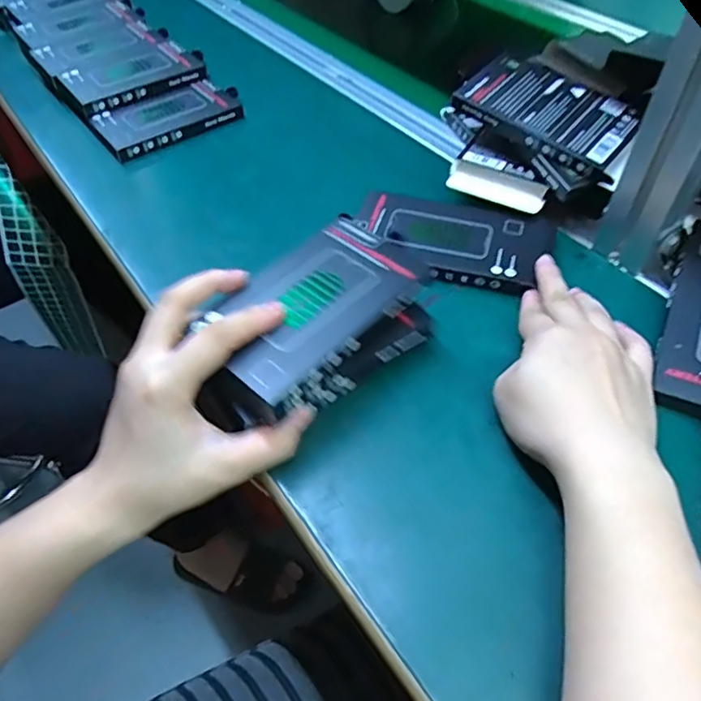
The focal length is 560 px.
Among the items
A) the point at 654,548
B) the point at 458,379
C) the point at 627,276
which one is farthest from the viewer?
the point at 627,276

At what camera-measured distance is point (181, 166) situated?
0.52 metres

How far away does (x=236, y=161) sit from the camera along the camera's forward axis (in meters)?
0.52

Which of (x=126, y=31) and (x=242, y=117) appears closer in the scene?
(x=242, y=117)

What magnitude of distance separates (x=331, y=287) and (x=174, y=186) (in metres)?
0.25

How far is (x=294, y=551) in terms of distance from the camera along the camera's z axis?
948 millimetres

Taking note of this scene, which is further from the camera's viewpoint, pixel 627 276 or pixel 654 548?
pixel 627 276

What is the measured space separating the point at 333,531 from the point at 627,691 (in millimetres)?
147

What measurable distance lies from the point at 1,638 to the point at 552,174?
0.46m

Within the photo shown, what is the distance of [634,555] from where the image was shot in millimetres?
226

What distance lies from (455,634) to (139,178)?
1.502 ft

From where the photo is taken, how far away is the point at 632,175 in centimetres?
37.5

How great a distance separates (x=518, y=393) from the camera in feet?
1.01

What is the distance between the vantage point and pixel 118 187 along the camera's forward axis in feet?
1.67

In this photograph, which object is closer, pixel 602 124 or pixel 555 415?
pixel 555 415

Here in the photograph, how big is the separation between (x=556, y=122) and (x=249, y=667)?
1.629 ft

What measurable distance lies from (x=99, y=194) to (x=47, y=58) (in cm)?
23.7

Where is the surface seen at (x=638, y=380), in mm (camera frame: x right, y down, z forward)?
(164, 17, 317)

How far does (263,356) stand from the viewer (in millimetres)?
302

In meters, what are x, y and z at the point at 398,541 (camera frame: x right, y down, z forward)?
(0.025, 0.100, 0.291)

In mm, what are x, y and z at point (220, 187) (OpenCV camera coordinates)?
(-114, -142, 488)

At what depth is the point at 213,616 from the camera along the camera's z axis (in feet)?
3.04

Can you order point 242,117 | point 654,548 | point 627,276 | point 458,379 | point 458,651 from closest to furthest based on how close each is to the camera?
point 654,548
point 458,651
point 458,379
point 627,276
point 242,117
